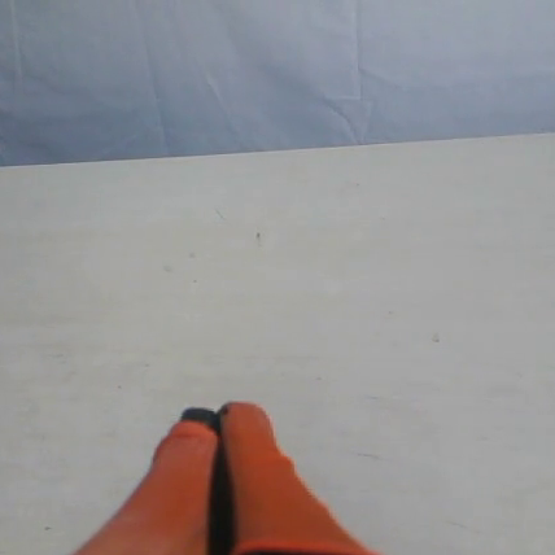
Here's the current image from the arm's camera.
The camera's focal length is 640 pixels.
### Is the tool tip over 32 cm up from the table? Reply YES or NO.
NO

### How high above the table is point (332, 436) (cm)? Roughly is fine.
0 cm

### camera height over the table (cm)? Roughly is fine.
27 cm

